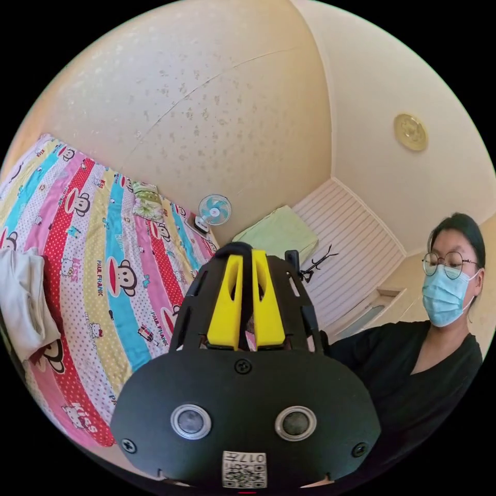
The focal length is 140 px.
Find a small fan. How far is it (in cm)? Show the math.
Pixel: (214, 209)
Edge pixels: (204, 197), (218, 225)
Span in pixels = sqrt((218 - 204)**2 + (225 - 197)**2) = 31 px
Actual span ~ 37.9 cm
Depth = focal length * actual span / span in pixels = 140 * 37.9 / 31 = 171.2 cm
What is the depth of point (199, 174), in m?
1.523
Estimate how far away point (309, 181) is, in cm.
271.6
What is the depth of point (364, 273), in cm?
231.5
